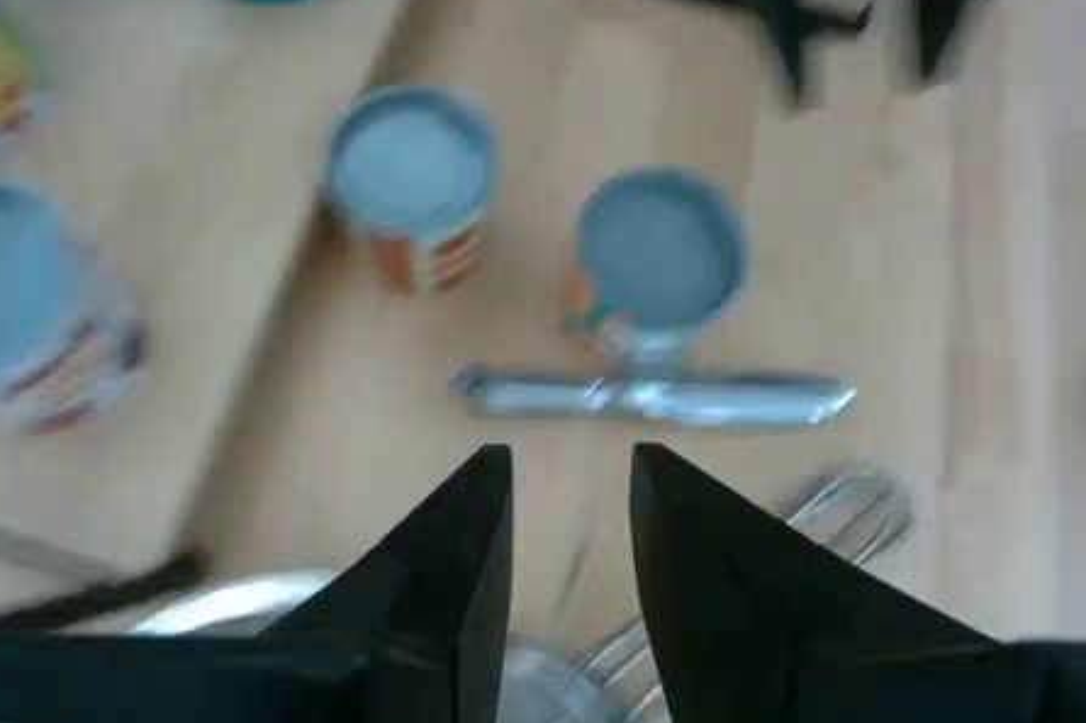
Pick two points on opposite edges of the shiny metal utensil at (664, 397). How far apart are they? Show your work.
Physical size ≈ 16.2 cm
Edge pixels: (453, 393), (850, 402)
Size in the image = sqrt((850 - 453)^2 + (402 - 393)^2) = 397 px
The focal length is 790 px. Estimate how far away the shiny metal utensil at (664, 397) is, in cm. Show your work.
Distance from the camera = focal length * physical size / size in the image = 790 * 16.2 / 397 = 32.2 cm
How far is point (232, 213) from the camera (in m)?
0.293
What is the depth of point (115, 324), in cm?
25.1
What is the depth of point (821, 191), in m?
0.361
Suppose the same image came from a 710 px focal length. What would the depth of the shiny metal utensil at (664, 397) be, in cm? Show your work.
Distance from the camera = focal length * physical size / size in the image = 710 * 16.2 / 397 = 29.0 cm
